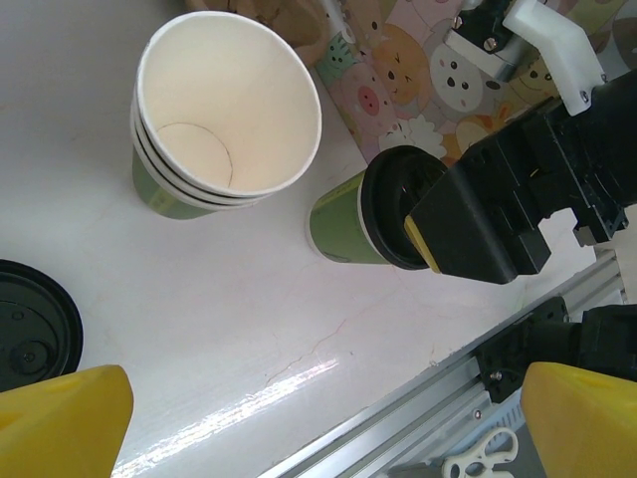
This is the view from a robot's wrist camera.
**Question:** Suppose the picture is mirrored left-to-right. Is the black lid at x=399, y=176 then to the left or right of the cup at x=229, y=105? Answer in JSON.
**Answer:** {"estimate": "left"}

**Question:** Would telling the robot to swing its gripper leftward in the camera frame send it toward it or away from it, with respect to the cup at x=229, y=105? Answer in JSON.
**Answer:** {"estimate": "toward it"}

